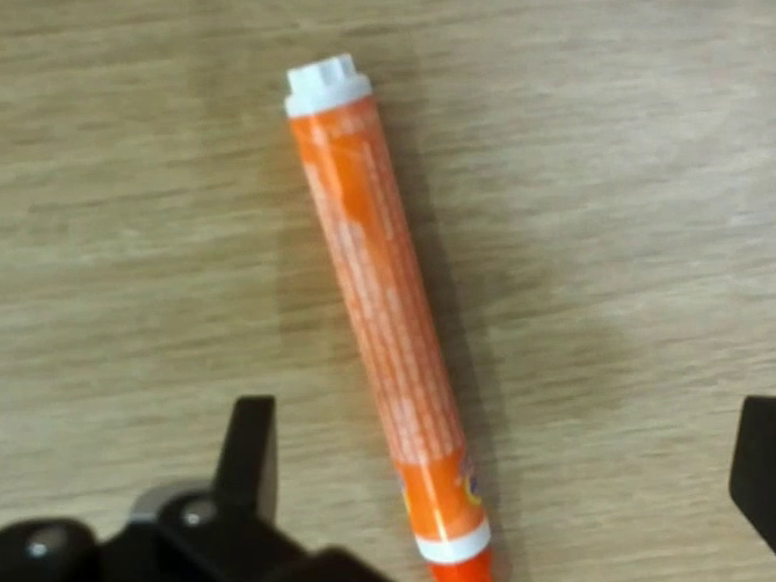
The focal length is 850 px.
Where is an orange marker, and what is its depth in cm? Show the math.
Pixel: (383, 295)
Edge pixels: (359, 352), (435, 331)
Span in pixels = sqrt((435 - 359)^2 + (352 - 331)^2) = 79 px
Real span ≈ 1.5 cm
Depth = focal length * real span / span in pixels = 850 * 1.5 / 79 = 16.1 cm
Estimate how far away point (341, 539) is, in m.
0.195
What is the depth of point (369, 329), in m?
0.163
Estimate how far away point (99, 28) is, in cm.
15.5
